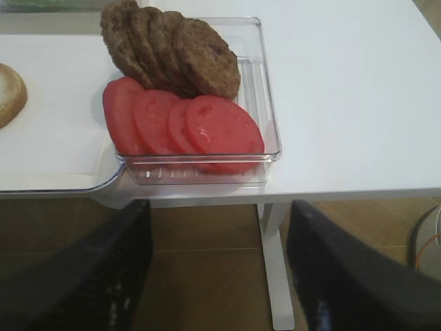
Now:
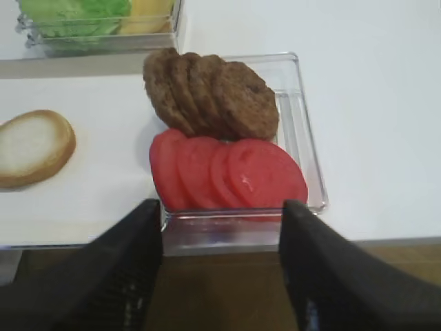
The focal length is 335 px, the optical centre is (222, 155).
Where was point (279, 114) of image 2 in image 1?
[240, 77]
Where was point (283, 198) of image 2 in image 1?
[240, 151]
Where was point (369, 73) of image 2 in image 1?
[328, 46]
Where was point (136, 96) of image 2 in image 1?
[95, 55]
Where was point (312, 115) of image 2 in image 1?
[273, 81]
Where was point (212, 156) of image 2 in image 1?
[170, 109]
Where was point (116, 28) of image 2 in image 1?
out of view
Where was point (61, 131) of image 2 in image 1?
[11, 83]
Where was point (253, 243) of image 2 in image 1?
[210, 196]
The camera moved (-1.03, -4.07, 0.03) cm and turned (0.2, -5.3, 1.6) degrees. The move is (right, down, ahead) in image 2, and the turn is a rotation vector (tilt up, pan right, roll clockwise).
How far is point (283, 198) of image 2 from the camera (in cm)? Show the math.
Same point in image 1: (240, 151)
Lens distortion: small
With the camera's turn undone = (240, 151) rotated by (-0.2, 5.3, -1.6) degrees = (271, 151)
Shift in y = 151 - 198 = -47 px
Pixels from centre = 151 - 155 = -4 px
Depth = (focal length × move down - pixels from centre × move ahead) / shift = (335 × (-4.07) - (-4) × 0.03) / (-47) = (-1363.45 - (-0.12)) / (-47) = -1363.33 / (-47) = 29.0 cm
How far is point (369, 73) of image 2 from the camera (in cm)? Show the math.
Same point in image 1: (328, 46)
Lens distortion: small
With the camera's turn undone = (328, 46) rotated by (-0.2, 5.3, -1.6) degrees = (360, 40)
Shift in y = 40 - 73 = -33 px
Pixels from centre = 40 - 155 = -115 px
Depth = (focal length × move down - pixels from centre × move ahead) / shift = (335 × (-4.07) - (-115) × 0.03) / (-33) = (-1363.45 - (-3.45)) / (-33) = -1360 / (-33) = 41.2 cm
